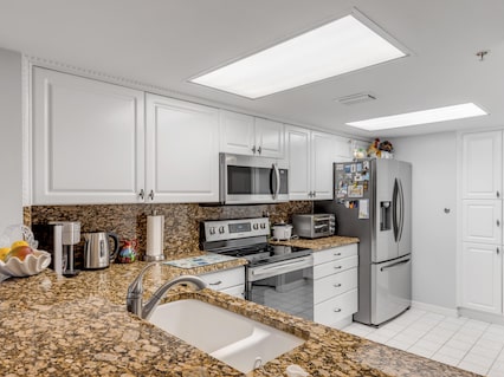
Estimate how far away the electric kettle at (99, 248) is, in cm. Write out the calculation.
Edge pixels: (101, 230), (101, 269)
Actual size ≈ 24.5 cm
Size in pixels = 269 - 230 = 39 px
Focal length ≈ 350 px
Depth = focal length · actual size / size in pixels = 350 · 24.5 / 39 = 219.9 cm
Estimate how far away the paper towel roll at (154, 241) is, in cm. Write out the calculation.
Edge pixels: (155, 215), (154, 261)
Actual size ≈ 34.2 cm
Size in pixels = √((155 - 154)² + (261 - 215)²) = 46 px
Depth = focal length · actual size / size in pixels = 350 · 34.2 / 46 = 260.2 cm
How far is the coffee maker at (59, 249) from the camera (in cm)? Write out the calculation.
Edge pixels: (65, 221), (65, 276)
Actual size ≈ 31.8 cm
Size in pixels = 276 - 221 = 55 px
Depth = focal length · actual size / size in pixels = 350 · 31.8 / 55 = 202.4 cm
